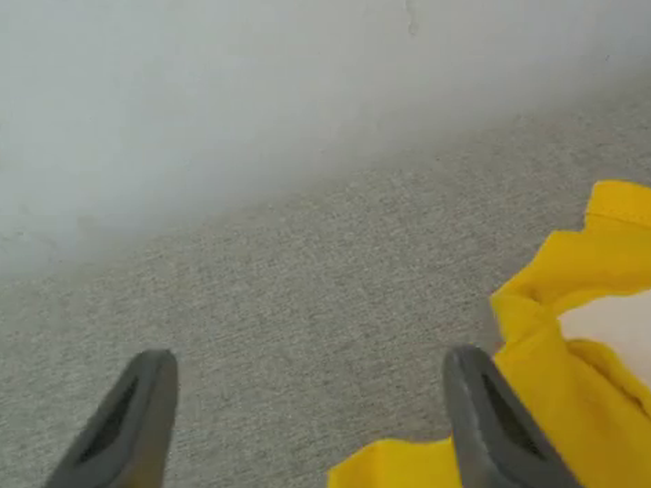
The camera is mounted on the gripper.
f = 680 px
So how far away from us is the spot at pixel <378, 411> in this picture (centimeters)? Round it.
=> roughly 20 centimeters
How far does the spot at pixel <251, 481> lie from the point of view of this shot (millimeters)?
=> roughly 186 millimeters
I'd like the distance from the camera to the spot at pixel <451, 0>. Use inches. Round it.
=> roughly 14 inches
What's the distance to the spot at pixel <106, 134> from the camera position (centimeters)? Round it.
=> roughly 37 centimeters
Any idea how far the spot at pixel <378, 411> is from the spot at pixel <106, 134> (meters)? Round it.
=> roughly 0.25 meters
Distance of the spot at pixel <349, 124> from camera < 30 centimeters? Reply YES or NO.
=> NO
